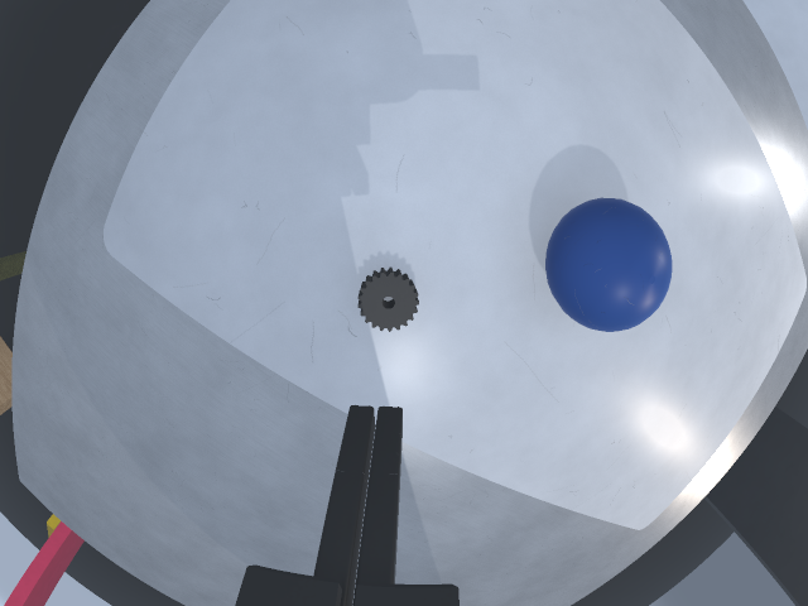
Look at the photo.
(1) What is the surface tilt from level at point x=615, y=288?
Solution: About 33°.
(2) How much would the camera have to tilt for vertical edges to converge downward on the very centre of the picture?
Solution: About 17°.
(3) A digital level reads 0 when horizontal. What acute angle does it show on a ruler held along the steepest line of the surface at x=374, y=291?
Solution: About 0°.
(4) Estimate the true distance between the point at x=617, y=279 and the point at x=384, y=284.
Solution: About 112 millimeters.
